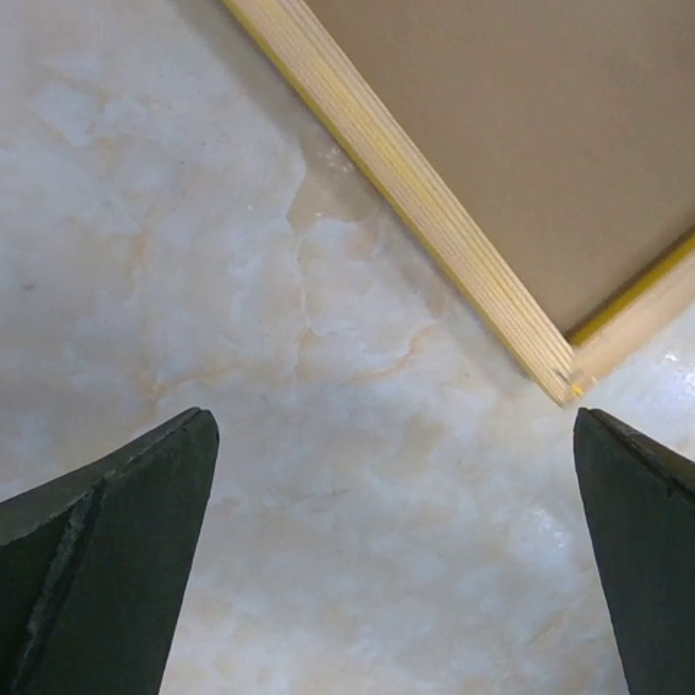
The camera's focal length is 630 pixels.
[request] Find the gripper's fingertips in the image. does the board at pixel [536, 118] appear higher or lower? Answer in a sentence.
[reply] The board at pixel [536, 118] is higher in the image.
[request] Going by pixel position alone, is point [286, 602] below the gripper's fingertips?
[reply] Yes.
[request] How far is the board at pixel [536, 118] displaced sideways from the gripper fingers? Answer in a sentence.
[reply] Measured left/right from the fingertips, the board sits 0.045 meters right.
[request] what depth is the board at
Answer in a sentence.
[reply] Judging by eye, the board is 0.199 meters from the camera.
